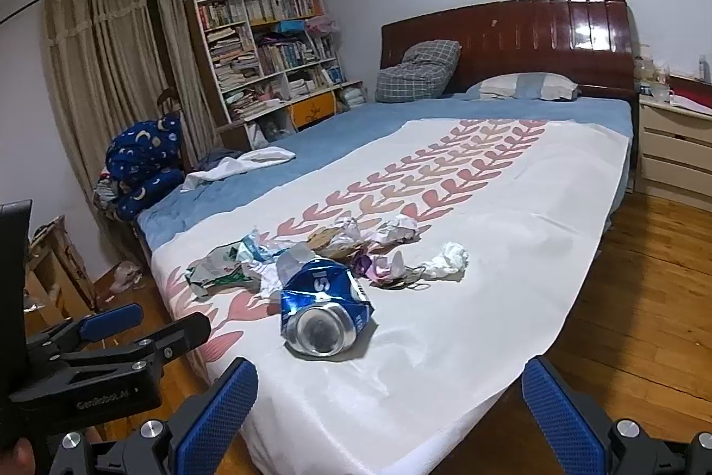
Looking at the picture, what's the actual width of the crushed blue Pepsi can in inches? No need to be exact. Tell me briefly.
About 4 in across.
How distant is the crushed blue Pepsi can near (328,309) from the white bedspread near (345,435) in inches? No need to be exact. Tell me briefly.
About 5 in apart.
